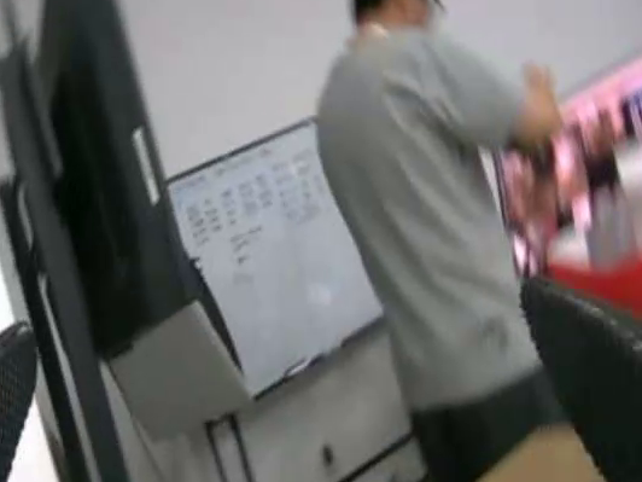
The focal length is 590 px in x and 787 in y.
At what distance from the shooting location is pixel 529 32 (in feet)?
13.57

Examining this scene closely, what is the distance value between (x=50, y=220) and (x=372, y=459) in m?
2.58

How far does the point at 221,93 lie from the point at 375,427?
1582mm

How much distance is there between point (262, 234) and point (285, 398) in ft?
2.11

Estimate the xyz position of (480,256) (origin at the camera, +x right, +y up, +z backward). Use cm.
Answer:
(33.3, -2.6, -131.8)

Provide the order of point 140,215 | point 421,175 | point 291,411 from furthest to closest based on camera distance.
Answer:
point 291,411
point 421,175
point 140,215

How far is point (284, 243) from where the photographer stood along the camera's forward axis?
2946 mm

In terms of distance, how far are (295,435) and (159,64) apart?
161.0cm

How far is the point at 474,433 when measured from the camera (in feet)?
4.29

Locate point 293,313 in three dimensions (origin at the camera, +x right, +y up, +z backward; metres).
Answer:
(-0.143, -0.271, -2.931)

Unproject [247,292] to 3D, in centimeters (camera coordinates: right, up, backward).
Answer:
(-35.9, -19.0, -282.7)

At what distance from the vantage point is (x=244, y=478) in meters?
2.86

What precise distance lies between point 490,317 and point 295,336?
1705 mm

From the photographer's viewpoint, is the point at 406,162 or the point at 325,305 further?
the point at 325,305

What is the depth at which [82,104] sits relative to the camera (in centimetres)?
87.2

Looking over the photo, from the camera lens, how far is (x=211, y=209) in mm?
2784

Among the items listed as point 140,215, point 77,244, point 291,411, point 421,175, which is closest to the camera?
point 140,215

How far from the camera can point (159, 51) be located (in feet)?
9.90

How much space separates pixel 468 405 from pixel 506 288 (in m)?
0.20

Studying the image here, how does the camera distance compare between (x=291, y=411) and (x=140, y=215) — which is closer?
(x=140, y=215)

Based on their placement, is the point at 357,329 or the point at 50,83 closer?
the point at 50,83

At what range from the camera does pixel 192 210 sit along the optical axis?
2738 millimetres

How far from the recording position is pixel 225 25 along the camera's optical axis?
126.10 inches
